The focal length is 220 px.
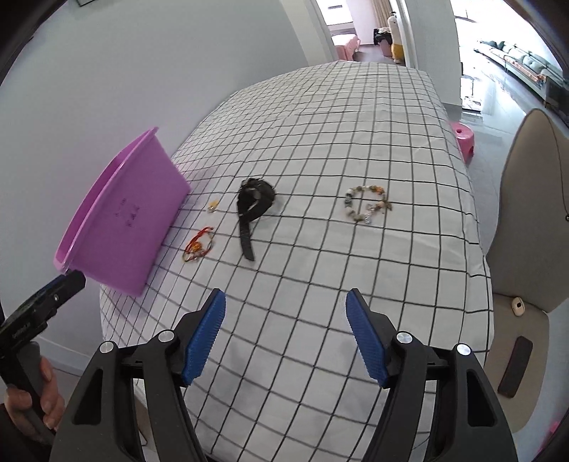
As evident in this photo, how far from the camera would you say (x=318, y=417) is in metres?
0.181

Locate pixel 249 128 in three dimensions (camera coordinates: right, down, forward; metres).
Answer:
(-0.103, -0.337, 0.575)

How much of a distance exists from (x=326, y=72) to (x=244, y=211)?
744mm

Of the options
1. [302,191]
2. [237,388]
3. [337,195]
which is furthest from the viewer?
[302,191]

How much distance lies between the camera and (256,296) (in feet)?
0.945

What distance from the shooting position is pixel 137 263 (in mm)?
364

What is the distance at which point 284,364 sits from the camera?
0.745 ft

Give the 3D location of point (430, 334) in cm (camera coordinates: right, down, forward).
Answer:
(15.7, 9.9, 18.4)

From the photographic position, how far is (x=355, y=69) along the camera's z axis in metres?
0.628

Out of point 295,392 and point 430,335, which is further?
point 295,392

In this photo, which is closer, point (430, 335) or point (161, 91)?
point (430, 335)

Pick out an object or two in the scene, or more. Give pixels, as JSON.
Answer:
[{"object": "beaded bracelet", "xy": [368, 203]}, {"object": "black watch", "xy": [253, 206]}]

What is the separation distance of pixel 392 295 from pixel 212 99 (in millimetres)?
1054

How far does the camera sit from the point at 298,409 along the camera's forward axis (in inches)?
7.56

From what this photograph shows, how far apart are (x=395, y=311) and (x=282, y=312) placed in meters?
0.135

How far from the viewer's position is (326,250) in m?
0.287

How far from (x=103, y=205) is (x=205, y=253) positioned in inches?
8.31

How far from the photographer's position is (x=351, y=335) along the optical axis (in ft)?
0.721
